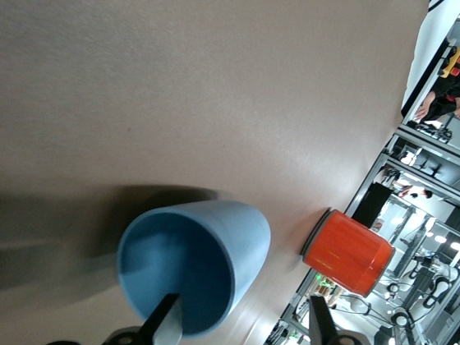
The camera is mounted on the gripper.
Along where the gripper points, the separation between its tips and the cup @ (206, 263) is 62mm.
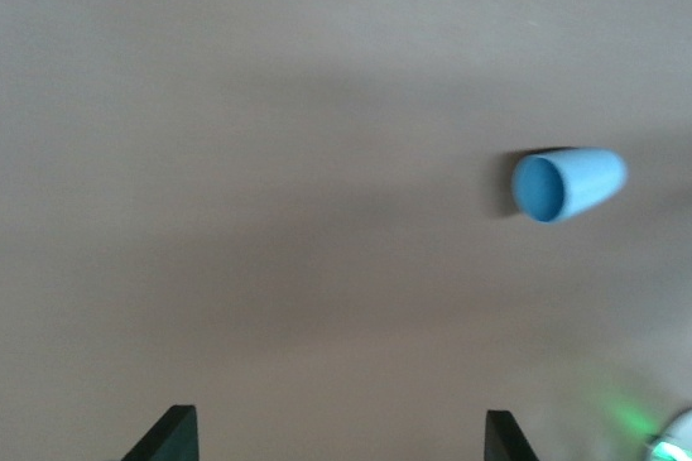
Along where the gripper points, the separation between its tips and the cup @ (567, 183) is 352mm.
